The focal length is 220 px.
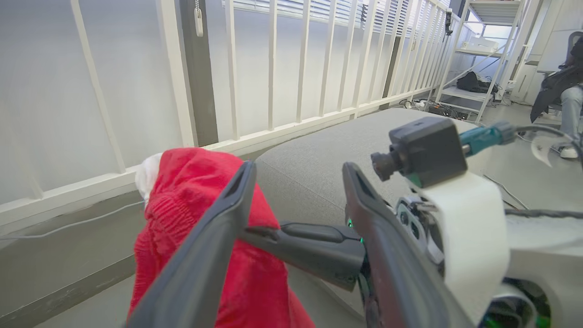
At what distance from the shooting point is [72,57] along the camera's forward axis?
0.651 meters

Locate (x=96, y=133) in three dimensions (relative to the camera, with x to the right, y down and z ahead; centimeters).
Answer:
(-68.8, -8.3, 76.4)

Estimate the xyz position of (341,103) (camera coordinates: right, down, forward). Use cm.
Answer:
(33.2, -34.9, 145.4)

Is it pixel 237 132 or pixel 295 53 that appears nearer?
pixel 237 132

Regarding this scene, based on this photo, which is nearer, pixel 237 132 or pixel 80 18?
pixel 80 18

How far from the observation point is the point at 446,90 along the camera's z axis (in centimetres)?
305.3

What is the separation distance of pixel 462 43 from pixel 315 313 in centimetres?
410.1

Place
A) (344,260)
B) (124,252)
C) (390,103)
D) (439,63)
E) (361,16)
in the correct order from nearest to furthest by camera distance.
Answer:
(344,260) → (124,252) → (361,16) → (390,103) → (439,63)

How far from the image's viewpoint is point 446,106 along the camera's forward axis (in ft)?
9.716

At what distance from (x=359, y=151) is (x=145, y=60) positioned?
823 millimetres

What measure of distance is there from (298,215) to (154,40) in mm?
809

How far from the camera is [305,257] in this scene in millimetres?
129

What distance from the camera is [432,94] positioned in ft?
10.128

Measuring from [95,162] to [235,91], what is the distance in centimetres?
57.7

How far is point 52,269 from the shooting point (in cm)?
55.0

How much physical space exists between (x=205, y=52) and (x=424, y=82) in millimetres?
2746

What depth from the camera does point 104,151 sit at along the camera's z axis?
79.6 centimetres

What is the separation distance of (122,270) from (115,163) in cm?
30.9

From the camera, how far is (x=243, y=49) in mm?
1025

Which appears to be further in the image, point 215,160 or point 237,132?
point 237,132

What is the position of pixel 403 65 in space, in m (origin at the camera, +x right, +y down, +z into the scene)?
(1.078, -0.873, 2.092)

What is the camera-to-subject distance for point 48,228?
0.675 metres

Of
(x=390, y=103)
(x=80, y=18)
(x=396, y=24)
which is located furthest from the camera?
(x=390, y=103)
